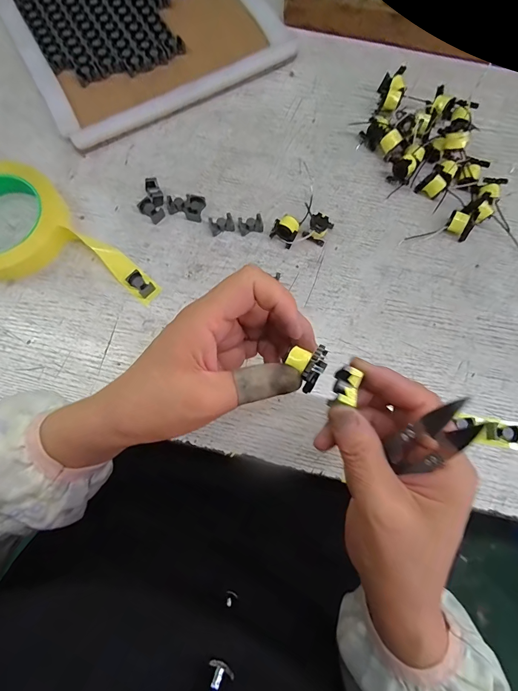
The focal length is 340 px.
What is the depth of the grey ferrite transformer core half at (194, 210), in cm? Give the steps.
Opposite edges: (194, 194), (194, 222)
True size ~ 2.6 cm
Size in pixels = 222 - 194 = 28 px
Depth = focal length * true size / size in pixels = 340 * 2.6 / 28 = 31.6 cm
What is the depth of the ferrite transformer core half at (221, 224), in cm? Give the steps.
Opposite edges: (209, 228), (234, 221)
True size ~ 2.4 cm
Size in pixels = sqrt((234 - 209)**2 + (228 - 221)**2) = 26 px
Depth = focal length * true size / size in pixels = 340 * 2.4 / 26 = 31.4 cm
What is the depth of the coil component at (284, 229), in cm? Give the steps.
Opposite edges: (298, 221), (285, 248)
True size ~ 2.8 cm
Size in pixels = sqrt((298 - 285)**2 + (248 - 221)**2) = 30 px
Depth = focal length * true size / size in pixels = 340 * 2.8 / 30 = 31.7 cm
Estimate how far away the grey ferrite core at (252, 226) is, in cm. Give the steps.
Opposite edges: (237, 227), (263, 222)
True size ~ 2.5 cm
Size in pixels = sqrt((263 - 237)**2 + (227 - 222)**2) = 26 px
Depth = focal length * true size / size in pixels = 340 * 2.5 / 26 = 32.7 cm
